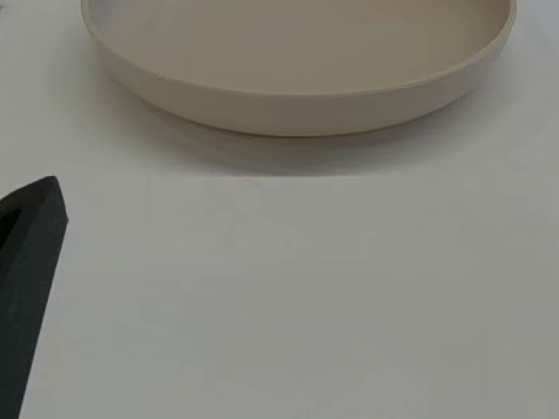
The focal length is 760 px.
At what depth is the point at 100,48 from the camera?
339mm

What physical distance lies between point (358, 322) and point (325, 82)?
0.148 metres

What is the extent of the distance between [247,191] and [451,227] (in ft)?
0.272

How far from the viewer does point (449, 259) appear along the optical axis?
277 mm

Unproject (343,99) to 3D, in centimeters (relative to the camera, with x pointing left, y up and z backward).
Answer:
(-2.6, 4.3, -30.1)

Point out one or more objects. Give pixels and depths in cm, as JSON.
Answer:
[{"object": "counter", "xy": [291, 363], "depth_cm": 24.2}, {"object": "dish", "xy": [298, 17], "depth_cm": 41.2}]

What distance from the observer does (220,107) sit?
31.1 cm

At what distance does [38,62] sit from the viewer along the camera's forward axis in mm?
396

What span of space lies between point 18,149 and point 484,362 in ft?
0.714

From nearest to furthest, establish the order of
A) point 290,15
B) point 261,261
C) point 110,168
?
point 261,261 < point 110,168 < point 290,15

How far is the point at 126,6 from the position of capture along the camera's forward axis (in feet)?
1.332

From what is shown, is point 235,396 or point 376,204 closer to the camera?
point 235,396

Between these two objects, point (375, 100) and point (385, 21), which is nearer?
point (375, 100)

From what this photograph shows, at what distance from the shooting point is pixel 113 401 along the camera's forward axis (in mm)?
232

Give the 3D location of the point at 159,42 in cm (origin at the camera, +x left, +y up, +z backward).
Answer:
(6.1, 8.5, -39.2)

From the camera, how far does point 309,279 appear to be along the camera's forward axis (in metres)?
0.270

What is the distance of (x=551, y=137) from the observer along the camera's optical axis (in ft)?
1.100

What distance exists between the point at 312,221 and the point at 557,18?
0.224 m
